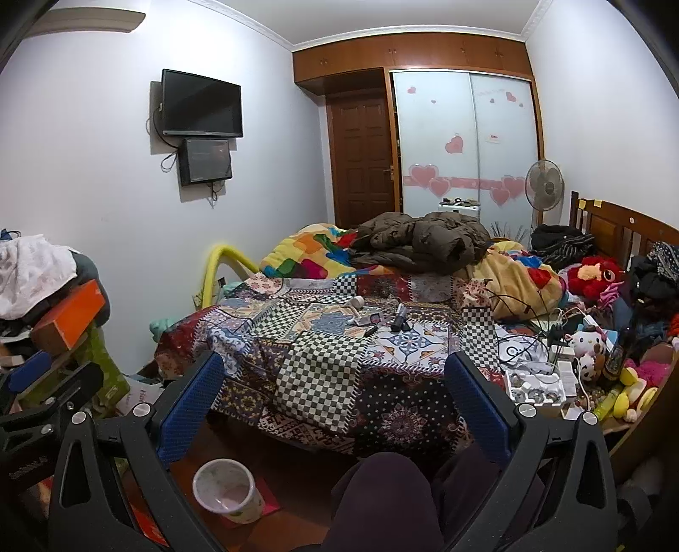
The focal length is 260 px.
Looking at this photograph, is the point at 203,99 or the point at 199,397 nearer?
the point at 199,397

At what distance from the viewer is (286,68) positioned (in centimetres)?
205.4

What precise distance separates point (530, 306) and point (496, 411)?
96.3 centimetres

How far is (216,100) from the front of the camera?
1291 mm

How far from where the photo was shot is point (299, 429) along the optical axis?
56.8 cm

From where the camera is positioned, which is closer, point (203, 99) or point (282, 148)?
point (203, 99)

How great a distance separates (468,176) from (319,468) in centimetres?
251.4

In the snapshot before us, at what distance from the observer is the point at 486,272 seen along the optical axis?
2.835 ft

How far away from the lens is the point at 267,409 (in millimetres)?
612

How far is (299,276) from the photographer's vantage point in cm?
115.2

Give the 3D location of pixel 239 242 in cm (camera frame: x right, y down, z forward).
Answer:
(-69.0, -29.2, 187.4)

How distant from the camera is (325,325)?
752 millimetres

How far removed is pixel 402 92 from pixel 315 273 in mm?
2107

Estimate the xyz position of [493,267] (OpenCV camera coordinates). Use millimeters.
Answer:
(622, -53, 869)

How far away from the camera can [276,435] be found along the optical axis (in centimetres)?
58.0

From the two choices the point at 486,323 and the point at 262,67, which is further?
the point at 262,67

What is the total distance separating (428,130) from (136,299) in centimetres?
265.0

